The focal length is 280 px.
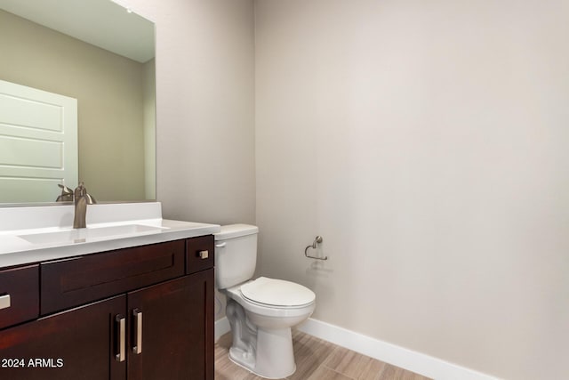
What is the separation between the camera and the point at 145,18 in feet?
5.08

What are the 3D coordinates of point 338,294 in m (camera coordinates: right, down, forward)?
(0.36, 0.70, 1.90)

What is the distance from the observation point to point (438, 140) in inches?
61.2

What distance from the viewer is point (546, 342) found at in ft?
4.31

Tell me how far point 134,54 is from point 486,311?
2.31 meters

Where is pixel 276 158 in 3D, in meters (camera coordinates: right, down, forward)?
(-0.07, -0.24, 2.18)

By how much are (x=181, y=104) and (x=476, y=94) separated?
165cm

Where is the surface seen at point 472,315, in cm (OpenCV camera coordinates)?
(99, 66, 147)

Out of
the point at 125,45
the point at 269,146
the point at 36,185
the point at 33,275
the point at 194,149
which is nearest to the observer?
the point at 33,275

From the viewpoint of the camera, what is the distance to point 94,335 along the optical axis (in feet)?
2.88

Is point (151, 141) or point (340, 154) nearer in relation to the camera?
point (151, 141)

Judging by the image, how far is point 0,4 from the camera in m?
1.14

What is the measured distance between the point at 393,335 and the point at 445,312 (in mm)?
344

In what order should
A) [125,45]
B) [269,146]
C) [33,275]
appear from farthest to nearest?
[269,146] → [125,45] → [33,275]

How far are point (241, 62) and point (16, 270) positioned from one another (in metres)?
1.90

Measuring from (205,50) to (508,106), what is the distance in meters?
1.78

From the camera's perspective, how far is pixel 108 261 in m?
0.90

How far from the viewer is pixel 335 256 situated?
190 cm

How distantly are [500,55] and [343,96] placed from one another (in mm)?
830

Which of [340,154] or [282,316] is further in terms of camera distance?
[340,154]

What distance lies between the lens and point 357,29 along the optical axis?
1.80 m

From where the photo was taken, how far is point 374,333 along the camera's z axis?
1.76 metres

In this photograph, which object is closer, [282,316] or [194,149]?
[282,316]
